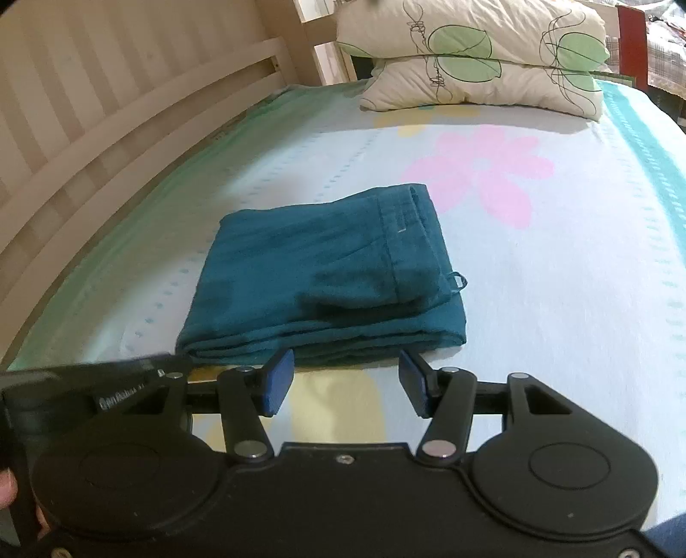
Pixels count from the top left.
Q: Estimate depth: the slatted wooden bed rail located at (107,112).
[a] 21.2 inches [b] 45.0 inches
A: [a] 21.2 inches
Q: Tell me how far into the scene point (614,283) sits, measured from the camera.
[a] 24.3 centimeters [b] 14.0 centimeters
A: [a] 24.3 centimeters
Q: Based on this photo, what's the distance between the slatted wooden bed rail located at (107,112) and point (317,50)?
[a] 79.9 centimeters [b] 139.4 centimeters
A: [a] 79.9 centimeters
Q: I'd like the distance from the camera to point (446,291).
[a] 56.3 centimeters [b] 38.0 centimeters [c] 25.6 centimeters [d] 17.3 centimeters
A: [c] 25.6 centimeters
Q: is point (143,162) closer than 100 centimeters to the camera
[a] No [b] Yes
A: [b] Yes
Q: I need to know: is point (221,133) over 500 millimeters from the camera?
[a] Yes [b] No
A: [a] Yes
